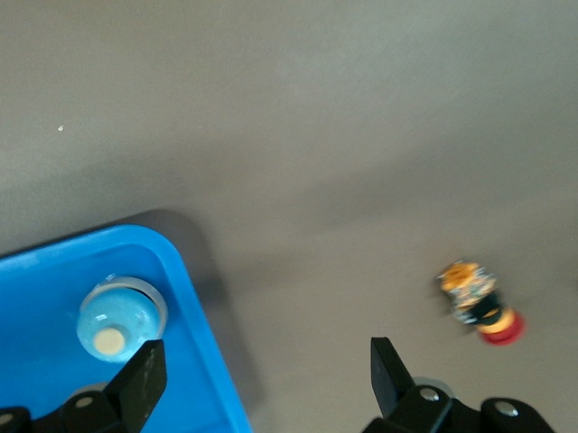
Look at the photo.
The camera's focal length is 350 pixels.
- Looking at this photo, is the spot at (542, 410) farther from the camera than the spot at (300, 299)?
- Yes
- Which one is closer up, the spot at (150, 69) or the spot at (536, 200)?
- The spot at (150, 69)
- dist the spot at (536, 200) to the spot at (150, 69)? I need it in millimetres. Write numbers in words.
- Three hundred thirty-six millimetres
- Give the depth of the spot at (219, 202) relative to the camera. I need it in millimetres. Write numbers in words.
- Two hundred seventy-five millimetres
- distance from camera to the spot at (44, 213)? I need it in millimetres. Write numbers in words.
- Two hundred sixty-one millimetres
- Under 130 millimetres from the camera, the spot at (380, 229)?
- No
